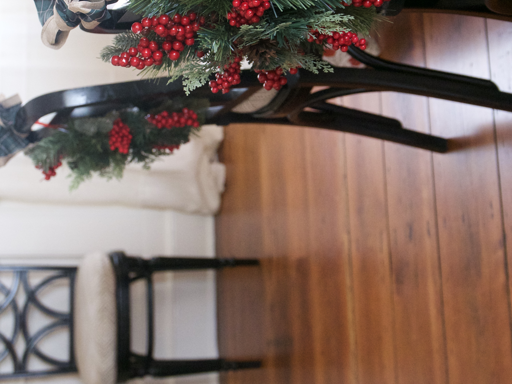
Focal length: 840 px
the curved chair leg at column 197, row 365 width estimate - 0.04 meters
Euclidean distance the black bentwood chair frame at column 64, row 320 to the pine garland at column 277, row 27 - 1.96 meters
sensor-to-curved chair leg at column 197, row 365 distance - 2.64 meters
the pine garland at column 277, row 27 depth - 0.96 meters
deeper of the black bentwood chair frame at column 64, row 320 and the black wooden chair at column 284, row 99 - the black bentwood chair frame
